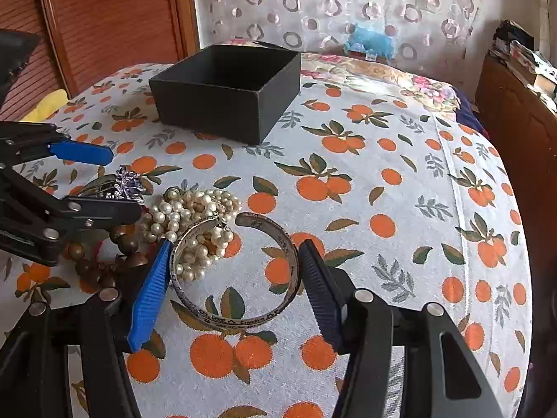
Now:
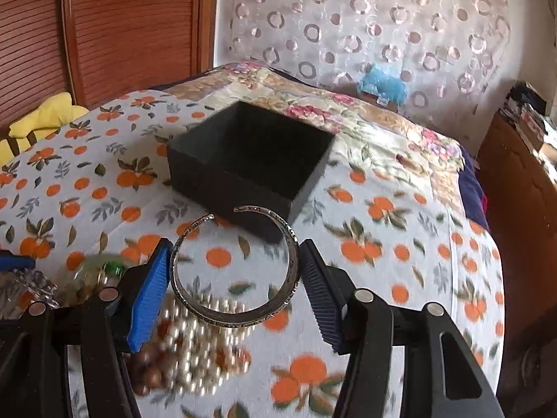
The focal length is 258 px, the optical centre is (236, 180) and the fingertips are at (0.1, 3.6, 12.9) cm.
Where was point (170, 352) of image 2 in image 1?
[156, 238]
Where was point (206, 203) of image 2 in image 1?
[191, 126]
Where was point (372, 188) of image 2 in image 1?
[349, 98]
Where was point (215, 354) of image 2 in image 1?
[202, 237]
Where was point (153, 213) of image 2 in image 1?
[144, 142]
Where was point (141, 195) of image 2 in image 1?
[133, 133]
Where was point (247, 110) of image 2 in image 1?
[221, 49]
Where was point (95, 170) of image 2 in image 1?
[92, 127]
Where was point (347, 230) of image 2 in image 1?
[326, 129]
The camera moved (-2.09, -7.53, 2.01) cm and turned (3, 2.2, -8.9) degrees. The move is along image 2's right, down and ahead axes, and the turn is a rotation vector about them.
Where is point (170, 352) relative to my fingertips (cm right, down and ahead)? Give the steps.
Match in image 1: (156, 238)
Lens distortion: too large to triangulate
Depth ≈ 13.6 cm
Right of the camera ≈ -4.3 cm
Down from the camera ≈ 11.2 cm
Offset = (right, down, depth) - fingertips = (-4.3, 11.2, 13.6) - (0.1, 3.6, 12.9) = (-4.4, 7.6, 0.7) cm
Would the fingertips close on that exact spot? no
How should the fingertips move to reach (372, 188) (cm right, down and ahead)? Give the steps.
Match in image 1: (349, 98)
Lens distortion: too large to triangulate
Depth ≈ 28.8 cm
Right of the camera ≈ 16.9 cm
Down from the camera ≈ 0.9 cm
Offset = (right, down, depth) - fingertips = (16.9, 0.9, 28.8) - (0.1, 3.6, 12.9) = (16.8, -2.7, 15.9) cm
Would the fingertips close on that exact spot? no
